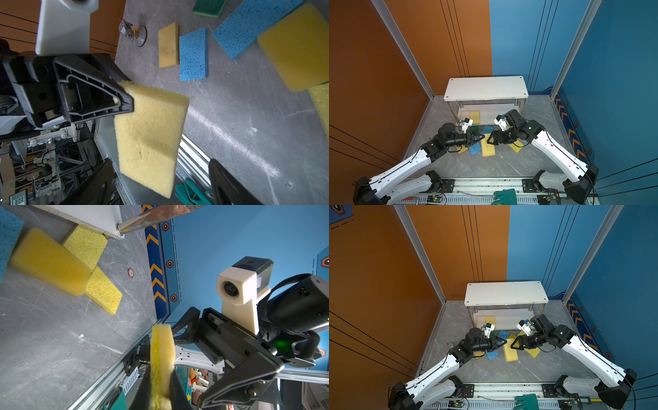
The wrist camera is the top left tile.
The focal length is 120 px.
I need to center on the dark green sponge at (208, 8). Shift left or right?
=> right
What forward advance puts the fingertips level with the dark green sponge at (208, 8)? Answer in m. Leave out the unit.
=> 0.273
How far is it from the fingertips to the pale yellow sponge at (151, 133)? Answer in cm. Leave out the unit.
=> 2.5
